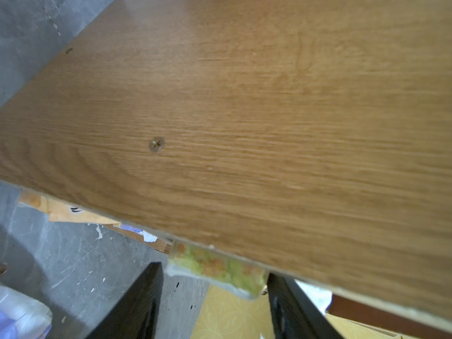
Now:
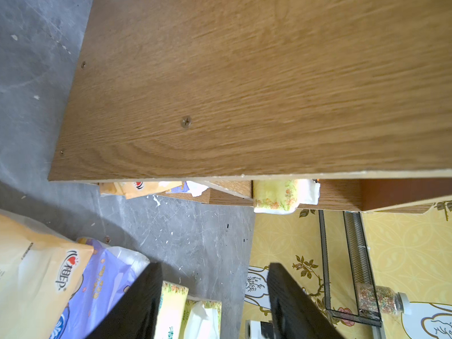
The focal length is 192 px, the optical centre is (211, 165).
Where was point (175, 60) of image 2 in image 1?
[169, 75]
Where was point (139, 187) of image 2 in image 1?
[74, 210]
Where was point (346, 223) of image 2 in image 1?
hidden
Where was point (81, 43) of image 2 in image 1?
[79, 32]
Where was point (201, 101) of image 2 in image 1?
[184, 126]
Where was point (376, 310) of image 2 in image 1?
out of view
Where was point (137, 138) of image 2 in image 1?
[87, 145]
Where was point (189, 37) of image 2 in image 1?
[193, 58]
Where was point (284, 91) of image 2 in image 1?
[295, 146]
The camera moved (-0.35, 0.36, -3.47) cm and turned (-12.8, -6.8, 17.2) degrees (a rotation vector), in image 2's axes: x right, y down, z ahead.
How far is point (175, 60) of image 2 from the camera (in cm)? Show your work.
Same point in image 1: (169, 75)
Lens distortion: small, but non-square pixels can throw off triangulation
Depth by eye: about 14.5 cm
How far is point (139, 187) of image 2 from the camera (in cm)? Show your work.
Same point in image 1: (74, 210)
Lens distortion: small
Without the rotation = (74, 210) rotated by (12.8, 6.8, -17.2) degrees = (122, 196)
Disparity in x = 122 - 139 = -17 px
Pixels from centre = 122 - 211 = -89 px
Depth = (focal length * move right - pixels from centre * move ahead) / disparity = (192 * (-0.35) - (-89) * (-3.47)) / (-17) = (-67.2 - 308.83) / (-17) = -376.03 / (-17) = 22.1 cm
